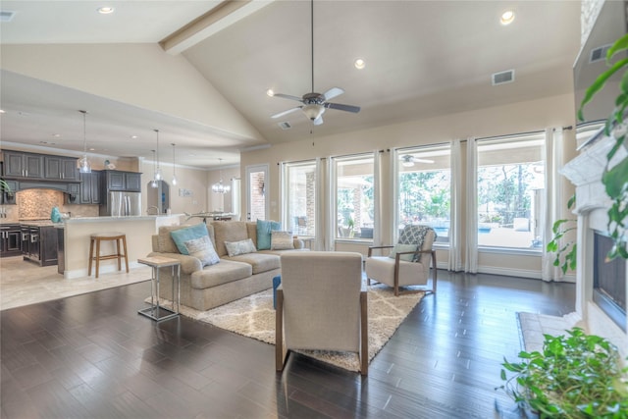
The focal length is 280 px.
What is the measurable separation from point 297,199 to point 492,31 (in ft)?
17.7

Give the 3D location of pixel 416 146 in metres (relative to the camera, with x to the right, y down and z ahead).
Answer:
(2.14, -1.31, 5.89)

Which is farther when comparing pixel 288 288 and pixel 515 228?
pixel 515 228

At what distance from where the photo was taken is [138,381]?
209cm

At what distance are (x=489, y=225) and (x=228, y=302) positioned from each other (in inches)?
191

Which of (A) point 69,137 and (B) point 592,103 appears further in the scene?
(A) point 69,137

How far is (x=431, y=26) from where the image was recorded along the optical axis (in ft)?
13.1

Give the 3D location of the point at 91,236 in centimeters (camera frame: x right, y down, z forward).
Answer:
(-410, 51, 522)

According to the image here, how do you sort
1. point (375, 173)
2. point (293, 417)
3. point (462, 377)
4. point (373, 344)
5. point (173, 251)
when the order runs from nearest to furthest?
1. point (293, 417)
2. point (462, 377)
3. point (373, 344)
4. point (173, 251)
5. point (375, 173)

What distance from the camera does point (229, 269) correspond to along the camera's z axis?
3701 mm

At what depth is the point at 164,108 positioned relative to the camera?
4.97 meters

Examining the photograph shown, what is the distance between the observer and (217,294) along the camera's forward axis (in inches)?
140

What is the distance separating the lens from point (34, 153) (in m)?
7.59

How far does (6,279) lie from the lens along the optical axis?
16.2 feet

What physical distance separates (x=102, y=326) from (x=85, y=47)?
375 cm

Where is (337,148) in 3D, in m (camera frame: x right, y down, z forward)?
(0.56, -1.48, 6.88)

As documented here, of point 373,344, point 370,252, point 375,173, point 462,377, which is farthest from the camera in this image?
point 375,173

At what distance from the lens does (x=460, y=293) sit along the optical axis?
4109 millimetres

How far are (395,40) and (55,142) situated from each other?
869cm

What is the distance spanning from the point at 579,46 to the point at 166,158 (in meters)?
10.6

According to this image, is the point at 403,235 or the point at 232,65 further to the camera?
the point at 232,65

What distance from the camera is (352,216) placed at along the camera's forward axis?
7.00 metres

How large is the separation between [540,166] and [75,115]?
8.39 metres
